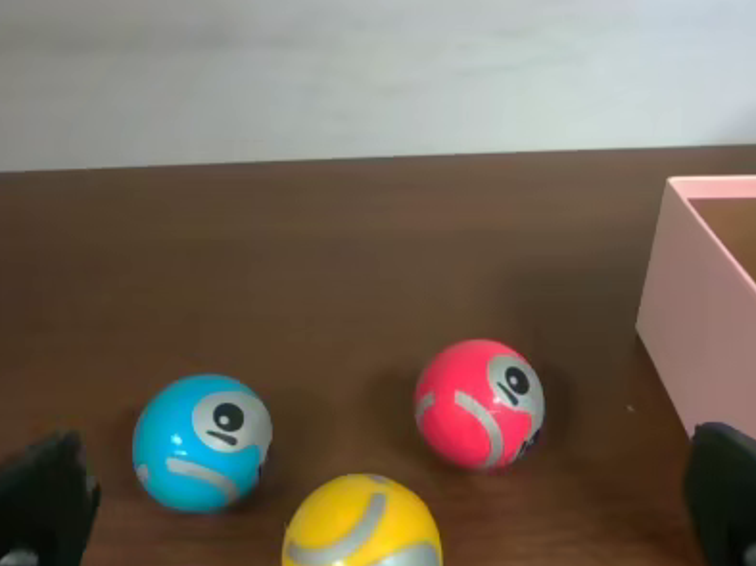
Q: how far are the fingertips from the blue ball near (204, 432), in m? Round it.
0.18 m
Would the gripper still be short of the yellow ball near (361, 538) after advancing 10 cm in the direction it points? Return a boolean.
false
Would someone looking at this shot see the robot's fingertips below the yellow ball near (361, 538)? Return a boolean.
false
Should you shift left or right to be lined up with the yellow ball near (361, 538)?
left
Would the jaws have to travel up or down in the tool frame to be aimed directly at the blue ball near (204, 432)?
down
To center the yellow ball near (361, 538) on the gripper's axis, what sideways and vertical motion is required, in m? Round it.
0.01 m left, then 0.11 m down
